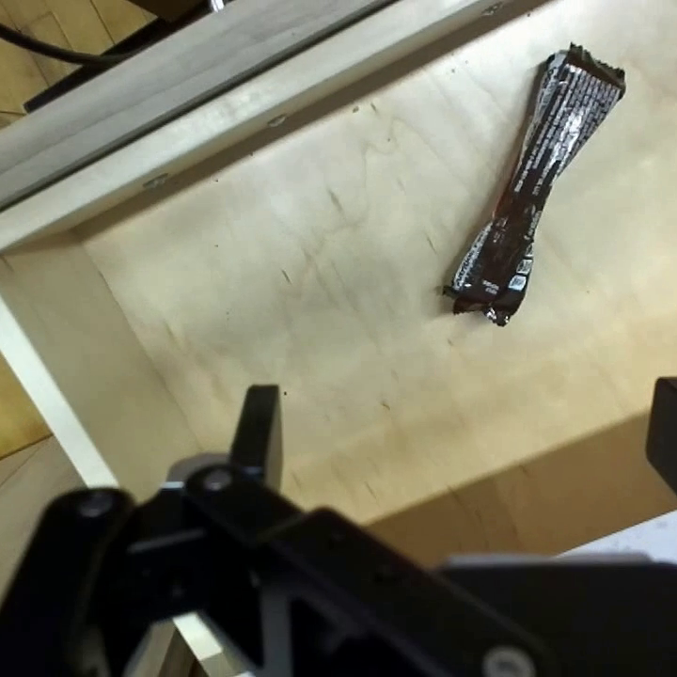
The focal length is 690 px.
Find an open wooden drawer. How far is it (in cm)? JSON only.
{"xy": [313, 311], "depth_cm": 35.6}
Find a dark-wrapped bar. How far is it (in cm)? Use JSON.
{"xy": [528, 193], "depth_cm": 30.5}
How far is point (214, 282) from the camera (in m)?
0.354
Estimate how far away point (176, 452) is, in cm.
35.0
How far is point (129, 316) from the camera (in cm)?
36.2
